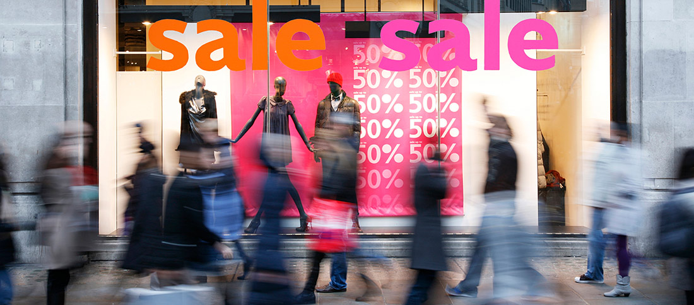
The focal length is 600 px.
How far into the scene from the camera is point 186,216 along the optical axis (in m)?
3.96

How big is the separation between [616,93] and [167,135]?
21.1 ft

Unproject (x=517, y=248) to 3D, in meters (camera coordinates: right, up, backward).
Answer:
(1.44, -0.81, -5.04)

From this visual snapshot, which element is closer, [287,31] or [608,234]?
[608,234]

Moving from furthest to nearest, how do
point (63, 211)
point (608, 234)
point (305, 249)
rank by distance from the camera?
1. point (305, 249)
2. point (608, 234)
3. point (63, 211)

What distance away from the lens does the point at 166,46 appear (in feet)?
28.5

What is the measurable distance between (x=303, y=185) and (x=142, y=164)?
1451 millimetres

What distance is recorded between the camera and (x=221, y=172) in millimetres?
5137

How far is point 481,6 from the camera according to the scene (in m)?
8.70

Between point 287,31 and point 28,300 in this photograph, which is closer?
point 28,300

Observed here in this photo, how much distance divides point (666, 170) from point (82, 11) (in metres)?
8.11

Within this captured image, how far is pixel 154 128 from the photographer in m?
8.92

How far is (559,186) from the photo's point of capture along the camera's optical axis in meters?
9.18

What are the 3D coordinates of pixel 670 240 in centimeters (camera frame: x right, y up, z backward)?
(253, -69, -466)

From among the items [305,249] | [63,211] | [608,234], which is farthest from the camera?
[305,249]

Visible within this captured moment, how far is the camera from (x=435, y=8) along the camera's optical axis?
891 cm

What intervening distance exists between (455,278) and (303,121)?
134 inches

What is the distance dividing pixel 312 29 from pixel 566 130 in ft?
13.4

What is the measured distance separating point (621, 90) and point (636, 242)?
2054 millimetres

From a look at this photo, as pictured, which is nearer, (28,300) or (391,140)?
(28,300)

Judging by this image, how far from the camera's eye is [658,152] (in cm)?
795

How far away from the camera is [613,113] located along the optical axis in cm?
816

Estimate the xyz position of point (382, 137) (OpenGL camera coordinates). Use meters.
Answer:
(0.54, 0.24, -9.25)
